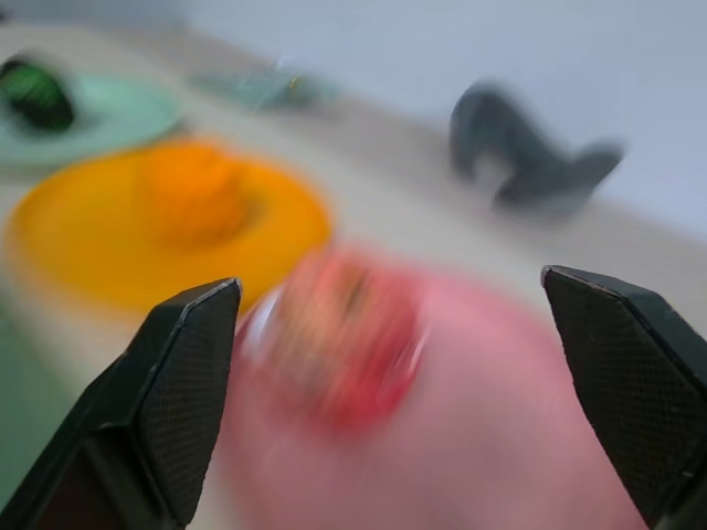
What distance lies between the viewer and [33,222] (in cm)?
28.3

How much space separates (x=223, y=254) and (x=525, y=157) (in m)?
0.35

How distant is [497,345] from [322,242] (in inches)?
5.64

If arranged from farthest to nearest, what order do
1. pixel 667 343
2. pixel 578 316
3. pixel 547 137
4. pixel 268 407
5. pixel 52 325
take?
pixel 547 137 → pixel 52 325 → pixel 268 407 → pixel 578 316 → pixel 667 343

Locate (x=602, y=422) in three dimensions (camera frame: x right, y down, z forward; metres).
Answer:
(0.046, 0.029, 0.079)

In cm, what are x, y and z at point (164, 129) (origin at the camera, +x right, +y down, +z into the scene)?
(-18.9, -13.7, 44.6)

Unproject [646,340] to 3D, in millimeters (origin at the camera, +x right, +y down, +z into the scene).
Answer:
(46, 12, 67)

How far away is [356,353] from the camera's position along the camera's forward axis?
0.687 ft

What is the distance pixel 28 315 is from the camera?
23.3cm

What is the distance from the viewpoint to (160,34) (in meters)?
0.83

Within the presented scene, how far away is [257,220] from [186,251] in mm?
63

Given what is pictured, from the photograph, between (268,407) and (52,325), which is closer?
(268,407)

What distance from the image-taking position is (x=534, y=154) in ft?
1.56

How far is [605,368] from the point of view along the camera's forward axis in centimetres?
7.7

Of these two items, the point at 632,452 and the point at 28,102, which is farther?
the point at 28,102

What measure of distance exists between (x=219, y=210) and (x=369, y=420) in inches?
6.62

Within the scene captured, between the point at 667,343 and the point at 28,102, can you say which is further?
the point at 28,102

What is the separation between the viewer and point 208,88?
599 mm

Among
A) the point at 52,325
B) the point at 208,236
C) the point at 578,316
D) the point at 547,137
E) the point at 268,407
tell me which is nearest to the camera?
the point at 578,316

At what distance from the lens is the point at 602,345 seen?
7.8cm

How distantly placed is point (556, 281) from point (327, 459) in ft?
0.45

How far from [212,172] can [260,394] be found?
0.509 feet

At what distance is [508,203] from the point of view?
1.344 ft
